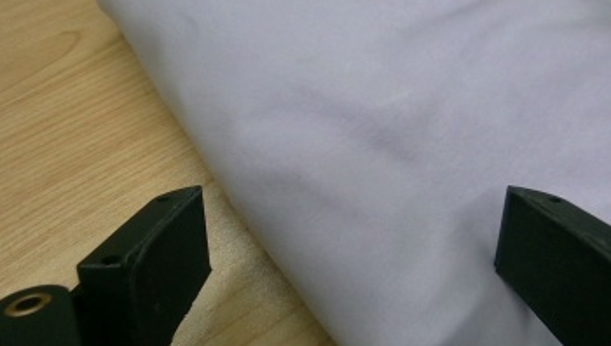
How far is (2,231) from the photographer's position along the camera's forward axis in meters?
0.12

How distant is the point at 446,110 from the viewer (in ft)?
0.42

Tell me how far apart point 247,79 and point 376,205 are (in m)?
0.06

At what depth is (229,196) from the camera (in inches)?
4.21

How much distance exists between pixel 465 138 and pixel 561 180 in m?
0.03

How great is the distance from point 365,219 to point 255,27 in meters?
0.08

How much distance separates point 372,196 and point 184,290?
0.05 m

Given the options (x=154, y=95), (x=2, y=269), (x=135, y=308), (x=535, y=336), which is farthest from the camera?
(x=154, y=95)

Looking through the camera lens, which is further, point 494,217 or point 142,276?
point 494,217

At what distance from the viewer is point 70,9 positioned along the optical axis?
173 millimetres

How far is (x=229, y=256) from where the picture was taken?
0.385 ft

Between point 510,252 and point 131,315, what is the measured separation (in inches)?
3.28

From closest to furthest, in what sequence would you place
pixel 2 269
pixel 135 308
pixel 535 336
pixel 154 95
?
1. pixel 135 308
2. pixel 535 336
3. pixel 2 269
4. pixel 154 95

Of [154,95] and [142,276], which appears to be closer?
[142,276]

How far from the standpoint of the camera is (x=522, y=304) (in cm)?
9.1

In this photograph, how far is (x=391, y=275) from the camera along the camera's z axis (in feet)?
0.31

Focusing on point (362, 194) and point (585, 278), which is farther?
point (362, 194)

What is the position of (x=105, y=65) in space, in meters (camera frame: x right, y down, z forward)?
(-0.081, -0.043, 0.156)

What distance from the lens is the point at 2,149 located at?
136mm

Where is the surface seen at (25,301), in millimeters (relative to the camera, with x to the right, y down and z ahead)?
(-45, 21, 61)

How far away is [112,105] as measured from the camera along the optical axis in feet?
0.48

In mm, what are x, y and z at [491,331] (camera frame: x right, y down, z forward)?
(45, 38, 88)
